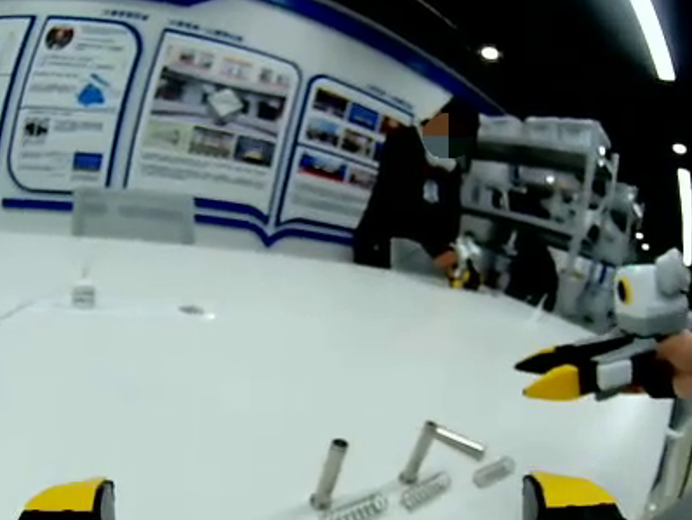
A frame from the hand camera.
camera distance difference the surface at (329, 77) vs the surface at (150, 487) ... 224cm
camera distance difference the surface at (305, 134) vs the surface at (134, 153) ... 60cm
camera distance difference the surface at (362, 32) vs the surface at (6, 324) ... 217cm
